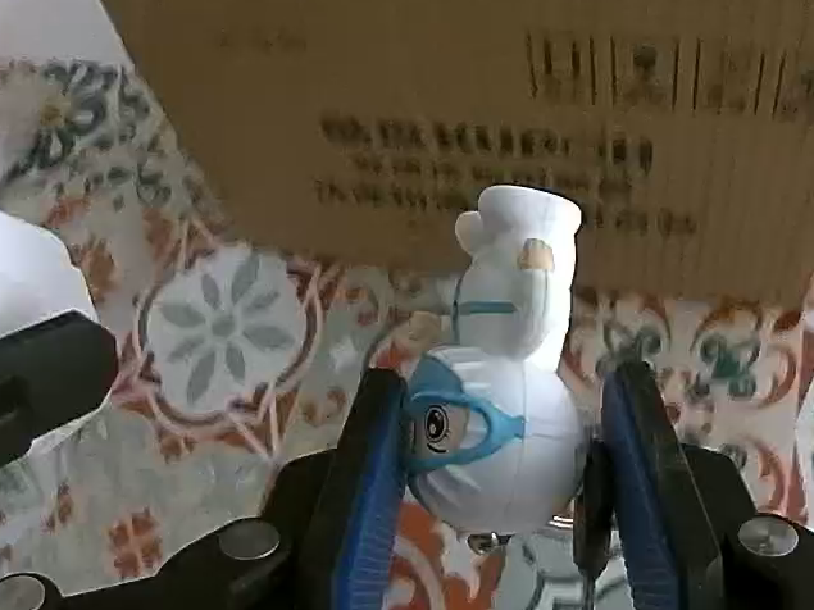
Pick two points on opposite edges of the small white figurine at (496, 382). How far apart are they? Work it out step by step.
True size ≈ 5.1 cm
Edge pixels: (494, 532), (500, 186)
Size in the image = √((500 - 494)² + (532 - 186)²) = 346 px
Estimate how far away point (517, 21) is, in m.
0.19
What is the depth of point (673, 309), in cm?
29.4
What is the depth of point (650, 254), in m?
0.27
